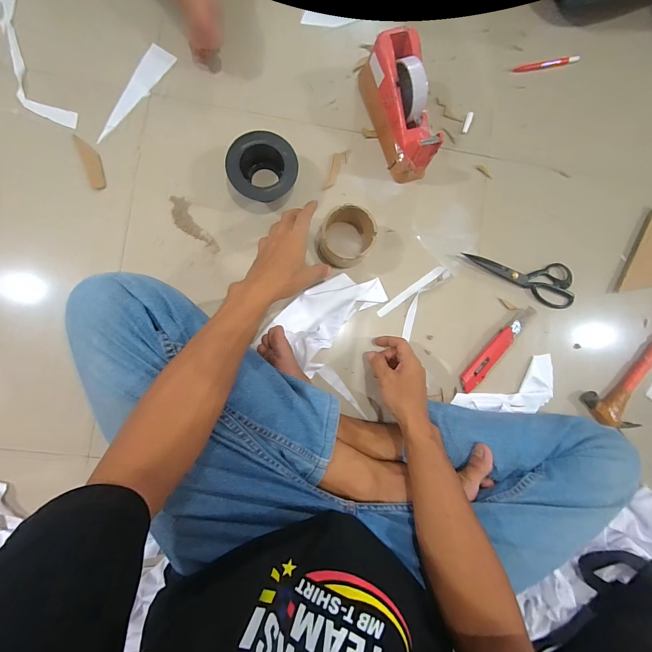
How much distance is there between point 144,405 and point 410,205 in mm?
508

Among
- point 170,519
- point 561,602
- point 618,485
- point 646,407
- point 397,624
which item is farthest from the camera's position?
point 646,407

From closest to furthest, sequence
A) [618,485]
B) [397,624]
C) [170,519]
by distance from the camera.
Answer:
[397,624]
[170,519]
[618,485]

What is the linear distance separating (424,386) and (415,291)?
17.1 cm

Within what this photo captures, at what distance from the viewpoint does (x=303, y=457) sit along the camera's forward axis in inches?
16.20

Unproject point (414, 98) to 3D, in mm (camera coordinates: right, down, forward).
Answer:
(131, -339, 468)

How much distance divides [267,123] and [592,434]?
715 mm

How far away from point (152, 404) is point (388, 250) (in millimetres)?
426

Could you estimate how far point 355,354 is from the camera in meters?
0.545

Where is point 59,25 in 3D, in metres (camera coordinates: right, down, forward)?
(-0.454, -0.512, 0.536)

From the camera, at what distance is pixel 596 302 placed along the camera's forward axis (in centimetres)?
59.7

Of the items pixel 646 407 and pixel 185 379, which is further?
pixel 646 407

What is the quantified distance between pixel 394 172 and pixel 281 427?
47.6 centimetres

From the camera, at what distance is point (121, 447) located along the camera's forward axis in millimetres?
296

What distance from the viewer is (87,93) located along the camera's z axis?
0.525 metres

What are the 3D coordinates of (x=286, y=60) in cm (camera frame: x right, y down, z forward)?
(-7.2, -47.7, 56.5)

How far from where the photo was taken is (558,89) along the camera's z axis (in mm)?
623

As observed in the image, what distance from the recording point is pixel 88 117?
1.726ft

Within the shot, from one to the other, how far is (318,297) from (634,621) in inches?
28.68

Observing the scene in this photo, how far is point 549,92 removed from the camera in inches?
24.40

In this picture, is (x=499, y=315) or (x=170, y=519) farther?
(x=499, y=315)

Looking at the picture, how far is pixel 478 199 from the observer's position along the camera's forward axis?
578mm
